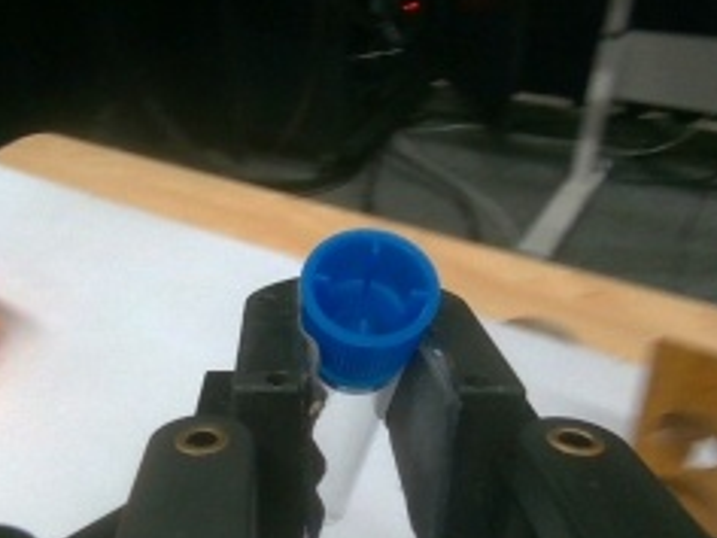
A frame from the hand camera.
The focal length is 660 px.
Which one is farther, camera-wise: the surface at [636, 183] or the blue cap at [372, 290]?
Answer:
The surface at [636, 183]
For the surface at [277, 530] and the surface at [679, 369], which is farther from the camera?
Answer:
The surface at [679, 369]
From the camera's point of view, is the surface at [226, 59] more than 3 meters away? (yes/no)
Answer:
No
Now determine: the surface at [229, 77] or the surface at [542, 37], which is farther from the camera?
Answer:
The surface at [542, 37]
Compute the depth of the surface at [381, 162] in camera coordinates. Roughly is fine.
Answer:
1.9 meters
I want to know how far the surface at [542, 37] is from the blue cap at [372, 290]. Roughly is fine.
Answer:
2.1 meters
